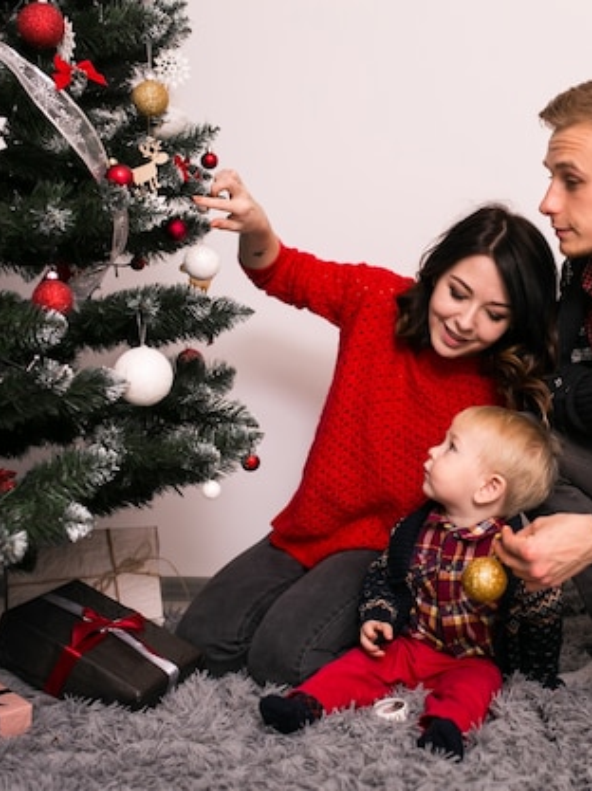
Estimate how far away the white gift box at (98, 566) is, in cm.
197.9
